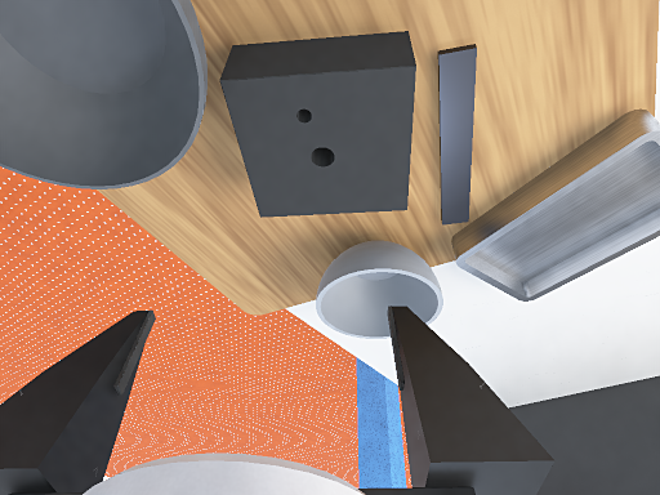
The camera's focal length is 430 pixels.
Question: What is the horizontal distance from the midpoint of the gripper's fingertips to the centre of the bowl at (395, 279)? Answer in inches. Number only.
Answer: 7.4

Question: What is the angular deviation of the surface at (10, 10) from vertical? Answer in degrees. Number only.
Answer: 90

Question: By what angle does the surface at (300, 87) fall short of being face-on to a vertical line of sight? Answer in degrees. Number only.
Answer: 0

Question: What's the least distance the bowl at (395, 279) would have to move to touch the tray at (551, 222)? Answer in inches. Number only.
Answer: 0.8

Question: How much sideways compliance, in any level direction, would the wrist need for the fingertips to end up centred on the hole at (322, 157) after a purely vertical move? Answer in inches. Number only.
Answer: 1.3

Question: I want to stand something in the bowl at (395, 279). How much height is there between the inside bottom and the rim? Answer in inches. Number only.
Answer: 1.9

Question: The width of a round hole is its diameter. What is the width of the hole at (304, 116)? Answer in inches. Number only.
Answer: 0.3

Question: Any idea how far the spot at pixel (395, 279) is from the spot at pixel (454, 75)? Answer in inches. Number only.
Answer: 8.0

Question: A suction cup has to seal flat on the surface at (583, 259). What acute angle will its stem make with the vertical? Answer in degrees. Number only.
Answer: 88

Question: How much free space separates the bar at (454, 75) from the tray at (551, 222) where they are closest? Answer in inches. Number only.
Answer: 0.3

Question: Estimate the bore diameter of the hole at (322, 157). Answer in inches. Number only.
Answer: 0.6

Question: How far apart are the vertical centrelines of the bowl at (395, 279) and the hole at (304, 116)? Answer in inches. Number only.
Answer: 7.3

